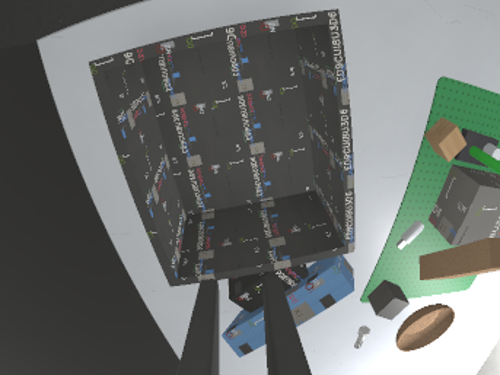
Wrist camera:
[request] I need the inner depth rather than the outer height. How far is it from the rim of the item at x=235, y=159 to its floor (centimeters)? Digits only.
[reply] 9.8
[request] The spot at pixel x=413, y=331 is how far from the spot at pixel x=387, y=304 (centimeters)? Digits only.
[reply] 18.4
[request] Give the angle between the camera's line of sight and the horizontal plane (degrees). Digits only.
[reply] 61
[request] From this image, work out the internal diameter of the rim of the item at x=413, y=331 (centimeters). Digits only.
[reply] 11.4
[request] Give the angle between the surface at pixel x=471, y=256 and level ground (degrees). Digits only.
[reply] 90
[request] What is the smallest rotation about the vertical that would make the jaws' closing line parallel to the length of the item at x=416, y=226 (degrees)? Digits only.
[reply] 51
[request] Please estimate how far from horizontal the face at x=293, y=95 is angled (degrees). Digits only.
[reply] 0
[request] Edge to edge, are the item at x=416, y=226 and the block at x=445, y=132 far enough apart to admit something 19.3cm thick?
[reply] no
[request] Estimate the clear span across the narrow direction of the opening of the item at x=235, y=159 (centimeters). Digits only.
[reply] 14.3
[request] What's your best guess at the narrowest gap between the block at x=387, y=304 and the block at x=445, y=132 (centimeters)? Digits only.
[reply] 20.0
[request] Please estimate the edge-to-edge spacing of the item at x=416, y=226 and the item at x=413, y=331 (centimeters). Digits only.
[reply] 15.6
